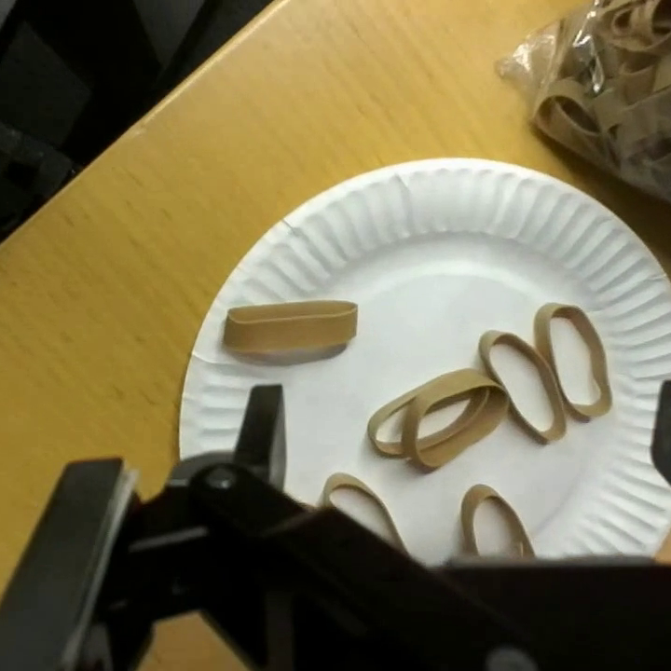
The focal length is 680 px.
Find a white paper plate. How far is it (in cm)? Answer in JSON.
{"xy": [452, 240], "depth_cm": 28.9}
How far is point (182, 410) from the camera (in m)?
0.279
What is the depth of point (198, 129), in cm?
27.3
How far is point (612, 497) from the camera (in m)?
0.314
